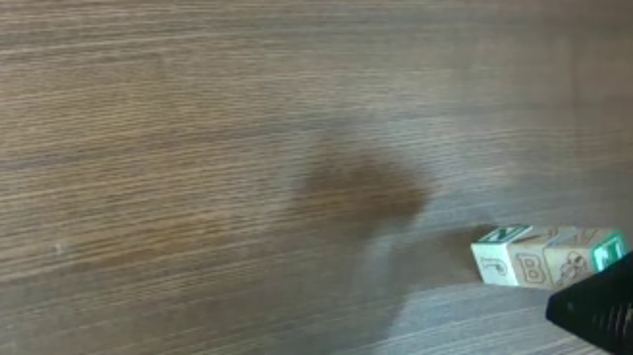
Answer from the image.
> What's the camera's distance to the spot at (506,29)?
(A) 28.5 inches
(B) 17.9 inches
(B)
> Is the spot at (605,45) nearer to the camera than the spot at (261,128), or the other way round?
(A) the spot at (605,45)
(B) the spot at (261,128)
(B)
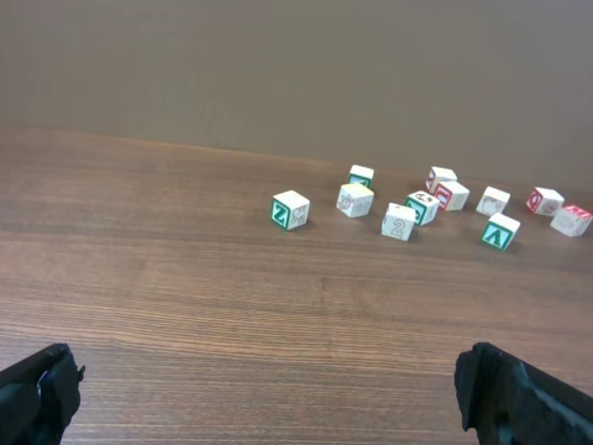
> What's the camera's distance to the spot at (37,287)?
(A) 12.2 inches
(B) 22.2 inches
(A)
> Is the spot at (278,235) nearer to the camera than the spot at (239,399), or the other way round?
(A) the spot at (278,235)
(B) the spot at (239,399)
(B)
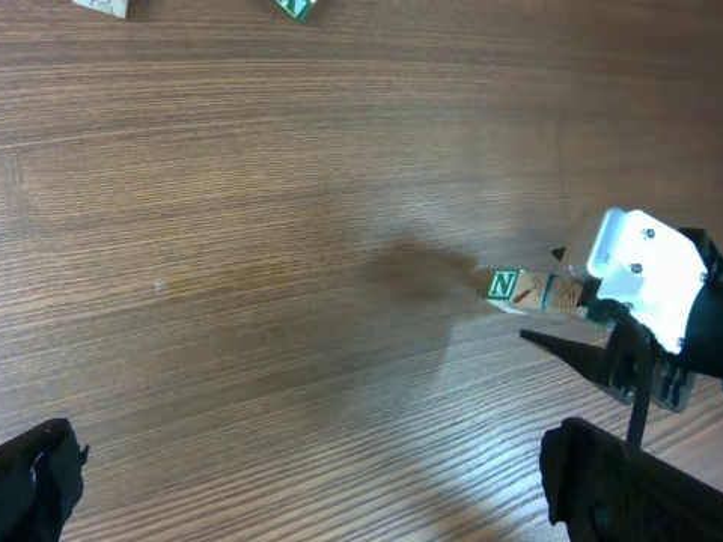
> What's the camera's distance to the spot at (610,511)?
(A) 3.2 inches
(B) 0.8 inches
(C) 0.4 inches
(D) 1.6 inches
(A)
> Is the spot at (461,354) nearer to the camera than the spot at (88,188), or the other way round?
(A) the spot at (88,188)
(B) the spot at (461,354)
(A)
